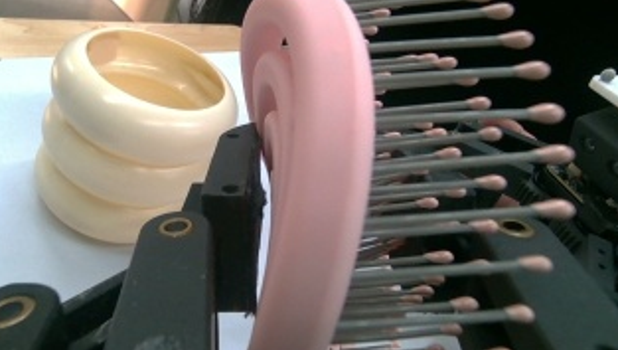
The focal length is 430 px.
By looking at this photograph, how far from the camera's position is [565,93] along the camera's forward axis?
3.365 ft

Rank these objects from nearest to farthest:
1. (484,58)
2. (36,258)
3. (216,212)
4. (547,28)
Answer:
1. (216,212)
2. (36,258)
3. (547,28)
4. (484,58)

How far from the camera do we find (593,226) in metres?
0.213

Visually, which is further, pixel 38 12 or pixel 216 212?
pixel 38 12

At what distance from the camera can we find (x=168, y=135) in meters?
0.206

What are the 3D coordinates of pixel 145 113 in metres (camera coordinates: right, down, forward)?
(-0.079, -0.029, 0.200)

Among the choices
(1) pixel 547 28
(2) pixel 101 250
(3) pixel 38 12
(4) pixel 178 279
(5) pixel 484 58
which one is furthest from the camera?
(3) pixel 38 12

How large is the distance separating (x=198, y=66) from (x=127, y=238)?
113 mm

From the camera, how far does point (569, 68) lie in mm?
1006

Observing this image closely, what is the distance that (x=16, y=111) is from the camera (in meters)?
0.287

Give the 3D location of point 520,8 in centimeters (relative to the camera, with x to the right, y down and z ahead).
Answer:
(49.1, -38.9, 102.0)

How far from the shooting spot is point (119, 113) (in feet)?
0.642

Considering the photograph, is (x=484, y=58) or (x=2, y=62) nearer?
(x=2, y=62)

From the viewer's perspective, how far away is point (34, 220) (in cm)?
23.6

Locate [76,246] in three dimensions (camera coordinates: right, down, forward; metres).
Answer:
(-0.134, 0.041, 0.238)

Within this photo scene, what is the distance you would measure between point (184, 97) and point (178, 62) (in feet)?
0.080

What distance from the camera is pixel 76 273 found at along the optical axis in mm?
228

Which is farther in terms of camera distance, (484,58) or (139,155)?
(484,58)

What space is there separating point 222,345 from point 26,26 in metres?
0.371

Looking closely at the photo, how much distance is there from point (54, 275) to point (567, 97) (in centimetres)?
111.2

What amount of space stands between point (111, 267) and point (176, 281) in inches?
8.20

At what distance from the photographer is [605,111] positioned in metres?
0.215

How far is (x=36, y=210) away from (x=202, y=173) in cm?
10.2
